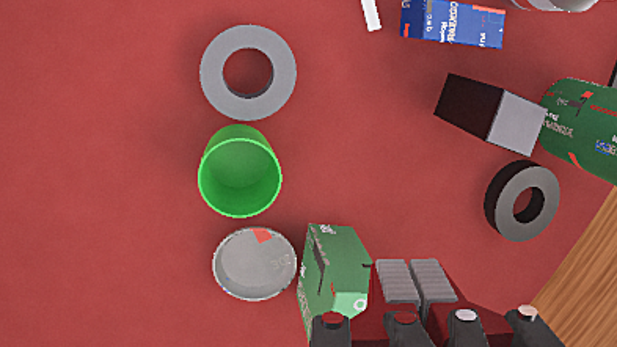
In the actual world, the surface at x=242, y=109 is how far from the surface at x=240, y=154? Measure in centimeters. 3.7
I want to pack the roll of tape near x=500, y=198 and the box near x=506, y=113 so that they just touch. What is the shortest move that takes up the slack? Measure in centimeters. 4.5
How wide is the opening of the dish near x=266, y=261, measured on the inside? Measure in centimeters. 5.8
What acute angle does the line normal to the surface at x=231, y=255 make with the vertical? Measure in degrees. 1
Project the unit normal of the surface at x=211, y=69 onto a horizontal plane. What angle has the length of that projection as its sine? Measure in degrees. 0
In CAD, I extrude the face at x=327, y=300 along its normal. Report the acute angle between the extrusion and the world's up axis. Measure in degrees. 88
